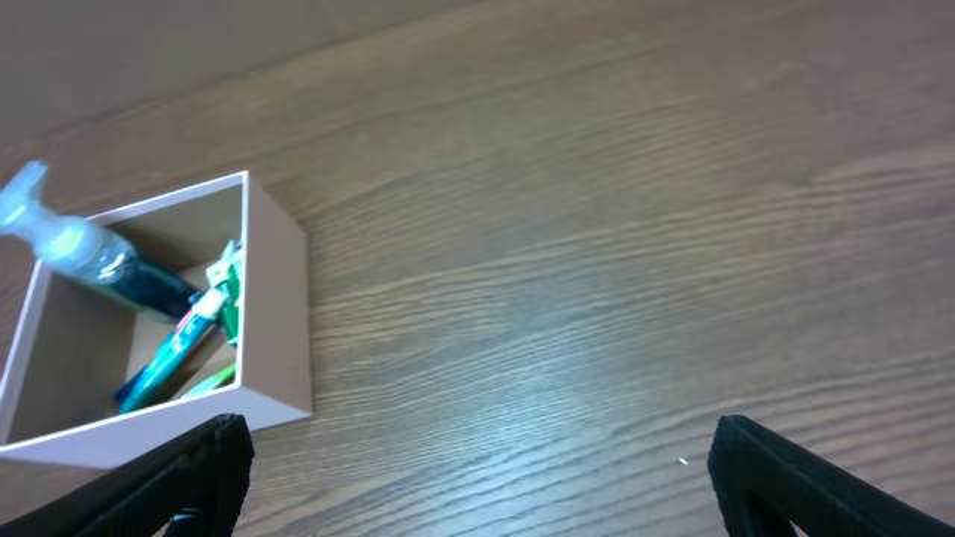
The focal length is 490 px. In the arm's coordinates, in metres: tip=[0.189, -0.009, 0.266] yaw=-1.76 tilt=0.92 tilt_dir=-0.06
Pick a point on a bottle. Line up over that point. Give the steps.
Bottle: pixel (84, 251)
Where the gripper would land: (540, 496)
Offset right in the image: about -0.335 m
Offset up in the image: about 0.166 m
Image right, in the arm's axes = (cos(yaw), sin(yaw)) = (cos(-1.76), sin(-1.76)) = (-0.188, -0.982)
Image up, in the arm's axes = (-sin(yaw), cos(yaw)) = (0.982, -0.188)
Move = offset right * image right + offset up * image up = -0.335 * (-0.188, -0.982) + 0.166 * (0.982, -0.188) = (0.226, 0.298) m
Target = tip + move = (0.189, -0.009) + (0.226, 0.298) = (0.415, 0.289) m
Length of the move = sqrt(0.226^2 + 0.298^2) = 0.374 m
Already lined up (within 0.02 m)? 0.374 >= 0.02, so no
